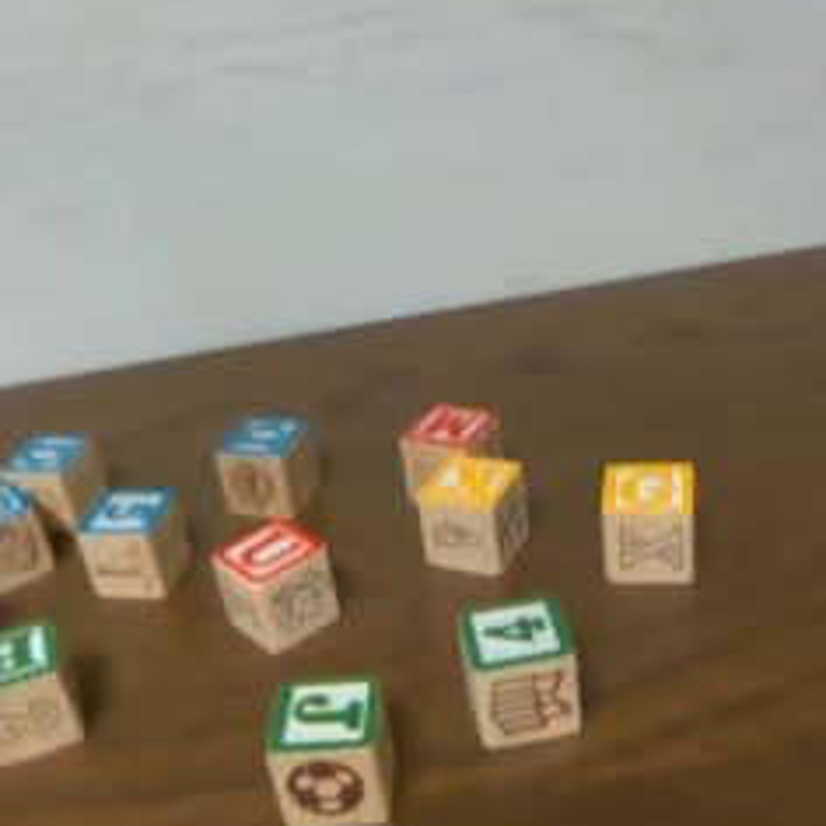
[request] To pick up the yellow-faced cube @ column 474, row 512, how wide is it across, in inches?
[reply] about 1.5 in
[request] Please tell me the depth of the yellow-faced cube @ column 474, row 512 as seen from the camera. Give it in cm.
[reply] about 39.7 cm
